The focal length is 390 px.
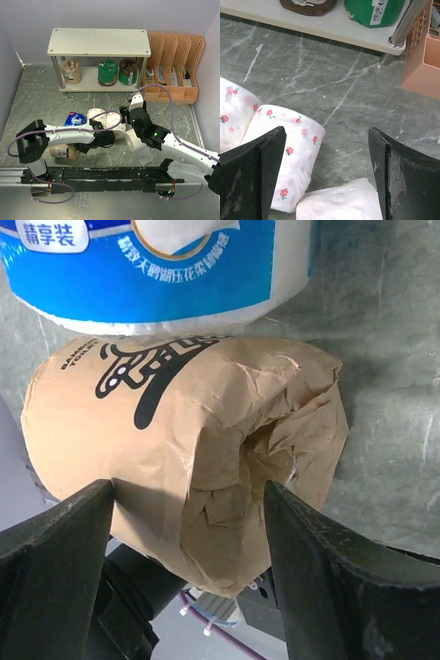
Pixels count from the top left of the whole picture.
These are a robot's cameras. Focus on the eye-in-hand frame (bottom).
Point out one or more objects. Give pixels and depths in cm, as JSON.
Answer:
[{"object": "tan roll", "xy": [184, 440], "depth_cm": 11.9}]

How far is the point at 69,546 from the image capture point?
10.4cm

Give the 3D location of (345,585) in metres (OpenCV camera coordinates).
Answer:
(0.020, 0.024, 0.063)

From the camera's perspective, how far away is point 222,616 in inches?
14.46

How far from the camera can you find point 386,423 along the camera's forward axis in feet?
0.575

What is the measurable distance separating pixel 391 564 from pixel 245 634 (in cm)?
32.5

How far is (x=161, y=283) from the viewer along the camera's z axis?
0.096 metres

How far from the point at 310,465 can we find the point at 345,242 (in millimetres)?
91

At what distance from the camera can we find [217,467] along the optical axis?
12.9cm

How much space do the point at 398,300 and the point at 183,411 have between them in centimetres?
9.3

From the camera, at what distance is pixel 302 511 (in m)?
0.108

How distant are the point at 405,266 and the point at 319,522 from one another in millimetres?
101

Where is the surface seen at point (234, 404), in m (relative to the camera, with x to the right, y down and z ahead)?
(0.004, -0.011, 0.124)

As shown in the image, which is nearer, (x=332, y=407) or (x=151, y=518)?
(x=151, y=518)

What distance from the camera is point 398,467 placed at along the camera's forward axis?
18.2 cm

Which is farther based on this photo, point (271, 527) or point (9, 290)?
point (9, 290)

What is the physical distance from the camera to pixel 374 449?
0.185 meters

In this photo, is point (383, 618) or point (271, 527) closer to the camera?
point (383, 618)
